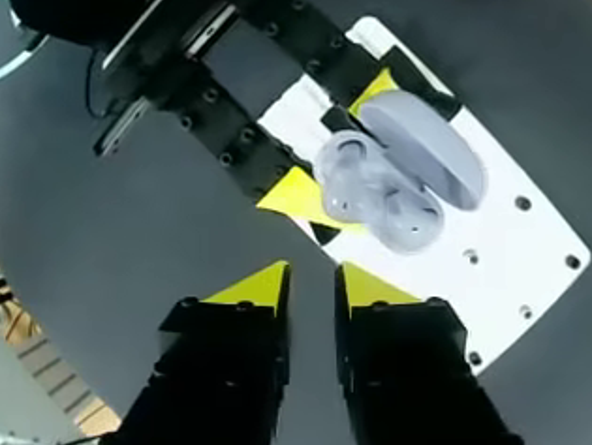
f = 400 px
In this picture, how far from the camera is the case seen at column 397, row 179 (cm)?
Around 12.4 centimetres.
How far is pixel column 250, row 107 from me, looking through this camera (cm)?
Close to 31.0 centimetres.
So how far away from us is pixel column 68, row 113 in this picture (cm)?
Approximately 33.4 centimetres.
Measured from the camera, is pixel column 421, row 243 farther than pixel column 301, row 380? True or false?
false
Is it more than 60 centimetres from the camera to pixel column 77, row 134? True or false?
false
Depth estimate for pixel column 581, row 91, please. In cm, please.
27.0 centimetres.
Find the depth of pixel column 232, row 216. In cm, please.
Depth: 33.0 centimetres.
